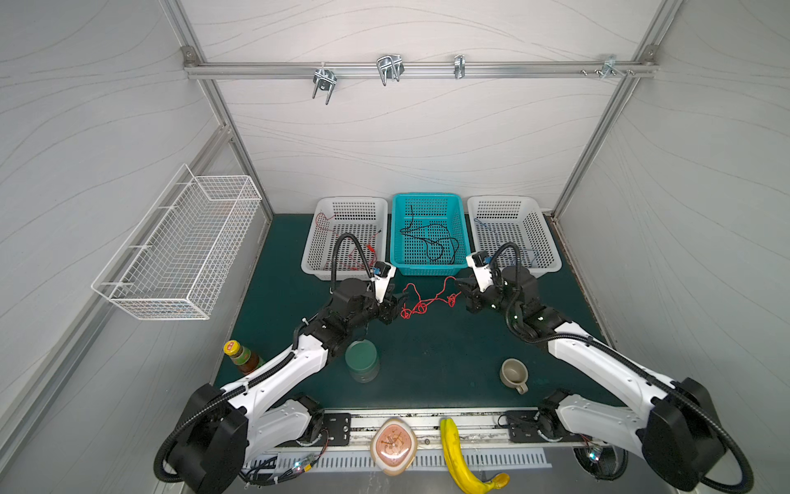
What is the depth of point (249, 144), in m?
1.033
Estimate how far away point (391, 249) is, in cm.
100.0
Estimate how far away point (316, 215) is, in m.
1.087
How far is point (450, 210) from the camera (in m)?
1.200
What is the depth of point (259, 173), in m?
1.117
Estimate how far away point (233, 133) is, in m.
0.964
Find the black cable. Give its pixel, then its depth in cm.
(455, 245), 110.7 cm
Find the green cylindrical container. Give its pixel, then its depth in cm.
(361, 351), 76.9 cm
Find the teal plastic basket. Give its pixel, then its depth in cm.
(428, 235), 117.5 cm
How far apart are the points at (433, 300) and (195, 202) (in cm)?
75.7
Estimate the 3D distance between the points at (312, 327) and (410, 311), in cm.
28.1
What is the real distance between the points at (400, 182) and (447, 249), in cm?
32.7
